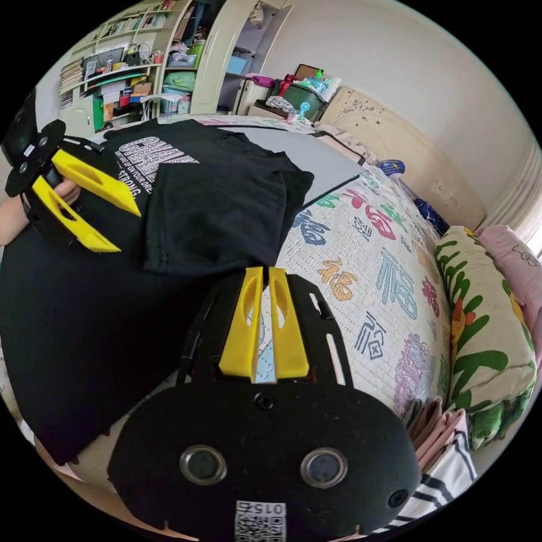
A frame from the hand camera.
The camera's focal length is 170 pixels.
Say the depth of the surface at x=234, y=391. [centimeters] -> 4.7 centimeters.
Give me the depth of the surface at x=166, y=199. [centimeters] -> 28.1 centimeters.
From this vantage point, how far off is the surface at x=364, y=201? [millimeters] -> 647 millimeters.
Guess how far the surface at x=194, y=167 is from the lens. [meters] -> 0.357 meters.
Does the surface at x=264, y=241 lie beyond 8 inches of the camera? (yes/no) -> Yes.
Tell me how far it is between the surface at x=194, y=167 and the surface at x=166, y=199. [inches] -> 5.6 inches.
